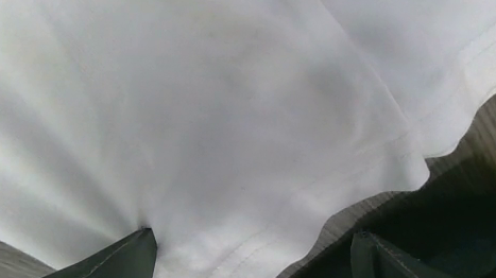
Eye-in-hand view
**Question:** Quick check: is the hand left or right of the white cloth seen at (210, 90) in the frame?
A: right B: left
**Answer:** A

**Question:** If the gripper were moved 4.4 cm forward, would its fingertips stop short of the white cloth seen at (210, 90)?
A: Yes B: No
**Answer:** B

